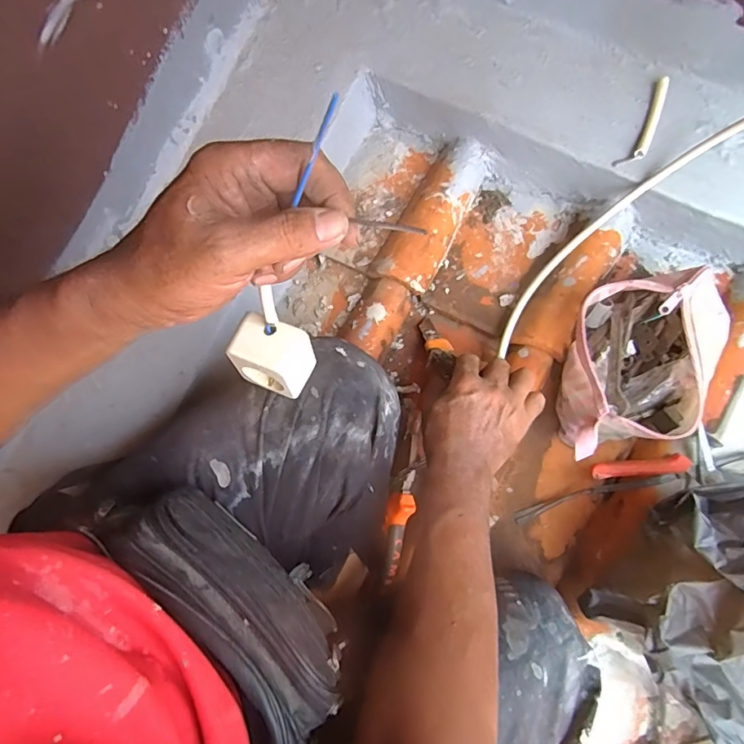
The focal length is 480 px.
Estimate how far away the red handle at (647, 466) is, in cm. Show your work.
Endpoints: (591, 475), (691, 462)
True size ~ 10.6 cm
Size in the image = sqrt((691 - 591)**2 + (475 - 462)**2) = 101 px
Distance = focal length * true size / size in the image = 480 * 10.6 / 101 = 50.4 cm
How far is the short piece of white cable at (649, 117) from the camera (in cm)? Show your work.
Endpoints: (667, 76), (621, 165)
True size ~ 10.6 cm
Size in the image = sqrt((667 - 621)**2 + (165 - 76)**2) = 100 px
Distance = focal length * true size / size in the image = 480 * 10.6 / 100 = 50.9 cm
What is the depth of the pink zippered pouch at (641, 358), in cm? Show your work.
Endpoints: (708, 268), (576, 461)
True size ~ 24.2 cm
Size in the image = sqrt((708 - 576)**2 + (461 - 268)**2) = 234 px
Distance = focal length * true size / size in the image = 480 * 24.2 / 234 = 49.6 cm
